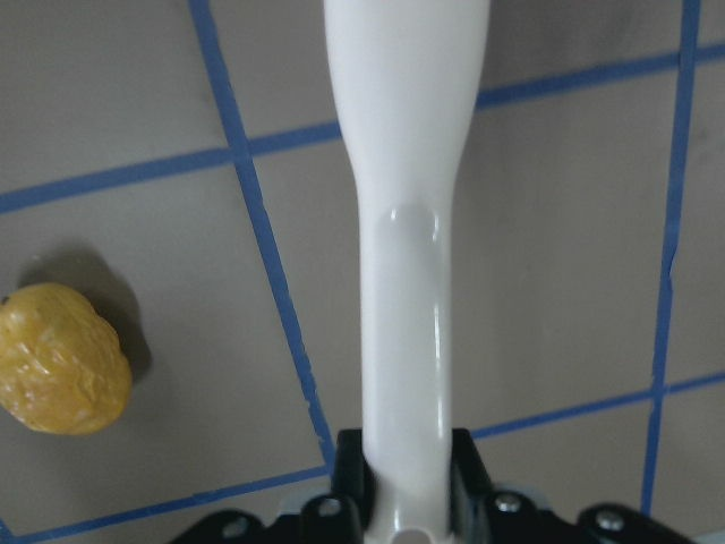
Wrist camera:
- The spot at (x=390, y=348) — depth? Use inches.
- 5.4 in
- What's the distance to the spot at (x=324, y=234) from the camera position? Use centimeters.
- 29.1 cm
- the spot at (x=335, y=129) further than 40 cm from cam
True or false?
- false
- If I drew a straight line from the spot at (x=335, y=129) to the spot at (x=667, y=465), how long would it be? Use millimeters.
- 397 mm
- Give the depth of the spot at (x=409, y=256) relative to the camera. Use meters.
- 0.134 m
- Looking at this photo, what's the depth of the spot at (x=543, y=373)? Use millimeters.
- 367 mm
